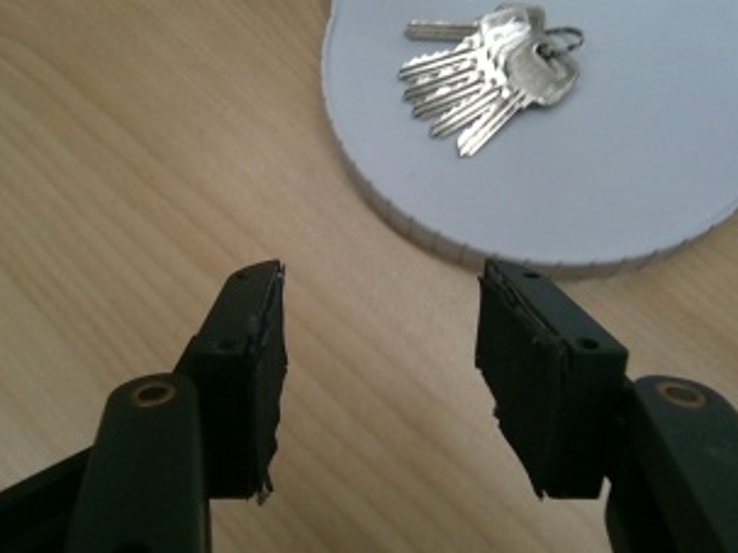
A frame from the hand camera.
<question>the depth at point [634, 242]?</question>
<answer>Roughly 175 mm.</answer>
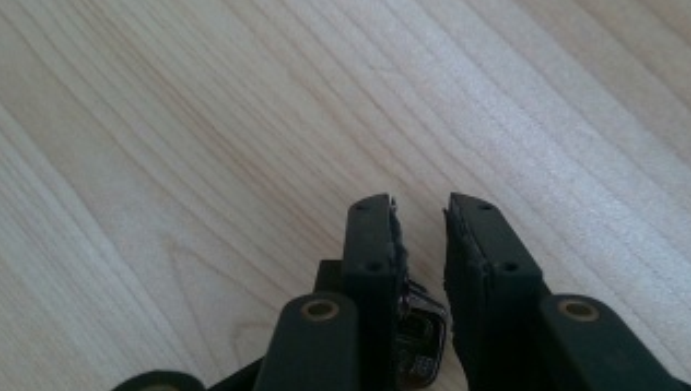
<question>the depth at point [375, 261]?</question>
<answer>Roughly 76 mm.</answer>
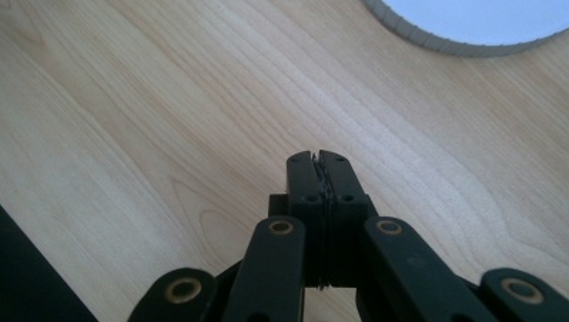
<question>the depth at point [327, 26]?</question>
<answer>Roughly 203 mm.</answer>
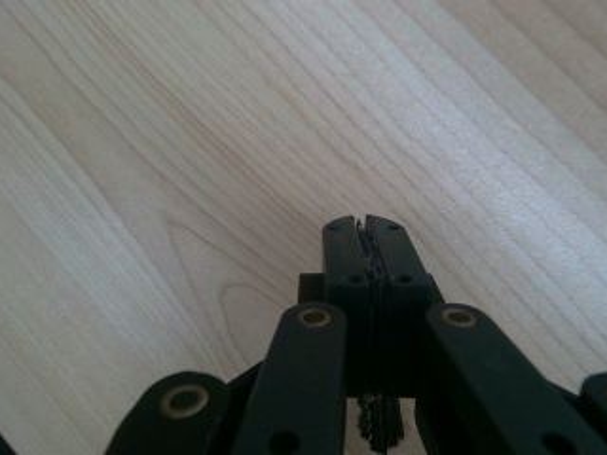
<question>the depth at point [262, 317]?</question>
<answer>Roughly 136 mm.</answer>
